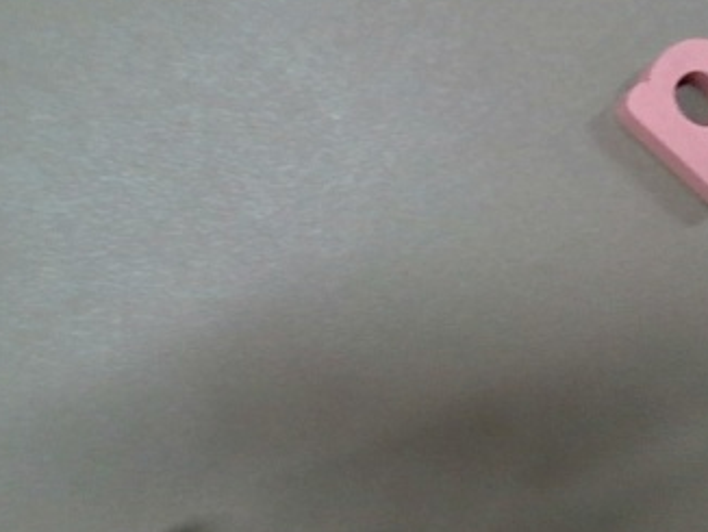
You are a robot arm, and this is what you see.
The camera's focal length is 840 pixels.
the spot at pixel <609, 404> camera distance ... 172 millimetres.
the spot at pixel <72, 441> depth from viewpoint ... 171 millimetres.
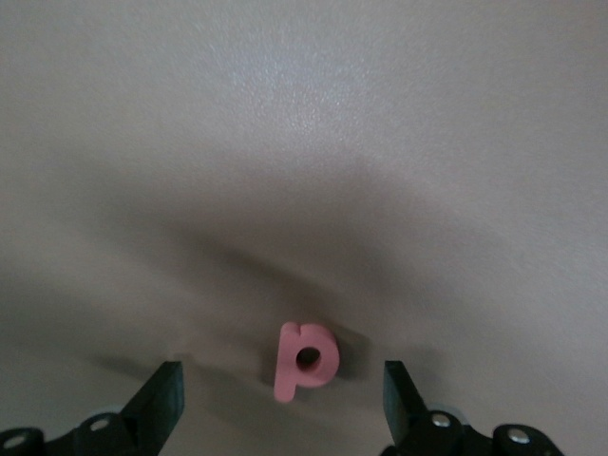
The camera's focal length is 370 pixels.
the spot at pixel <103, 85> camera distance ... 132 millimetres.
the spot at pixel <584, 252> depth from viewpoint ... 148 millimetres.
